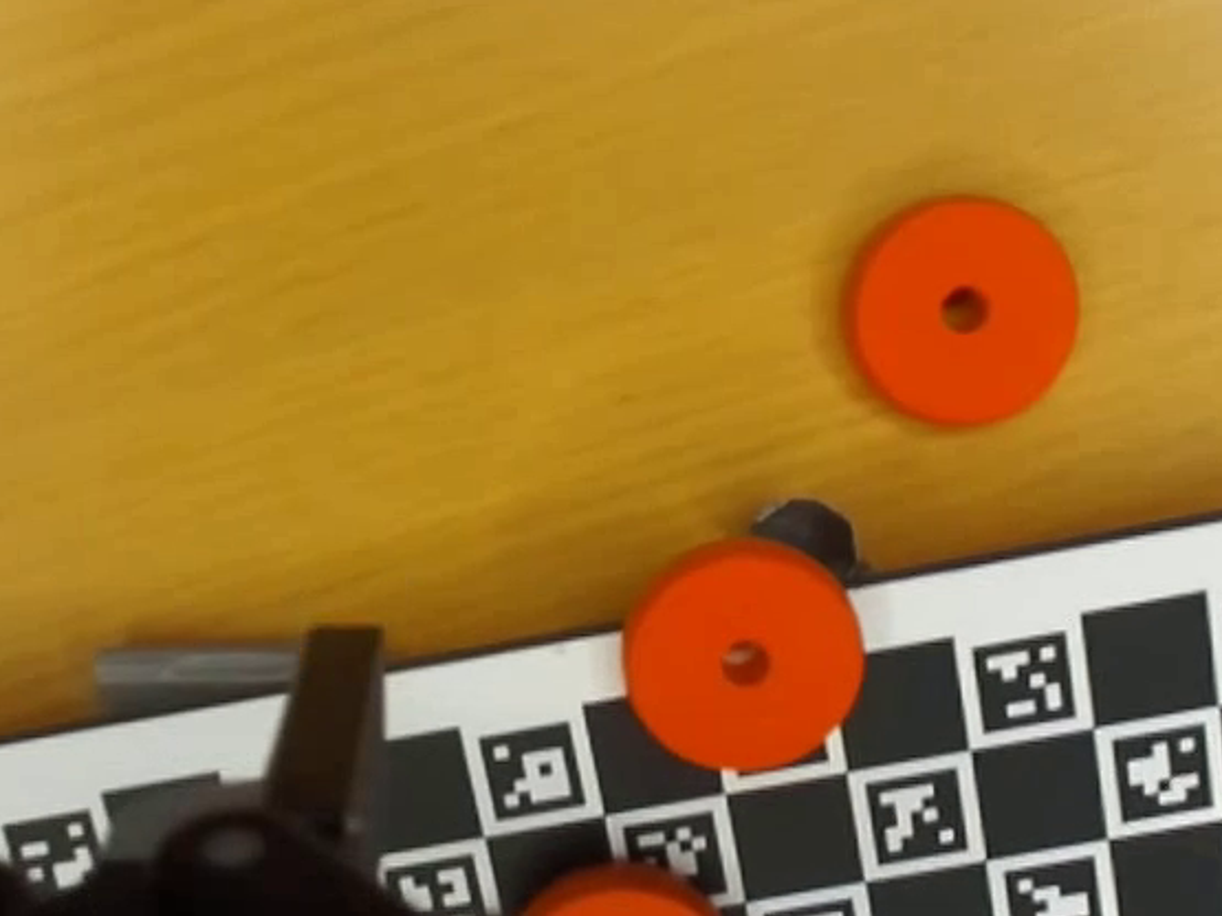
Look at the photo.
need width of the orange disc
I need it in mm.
37 millimeters
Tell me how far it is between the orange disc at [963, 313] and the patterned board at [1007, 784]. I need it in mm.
77 millimeters
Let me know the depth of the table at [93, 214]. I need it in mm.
269 millimeters
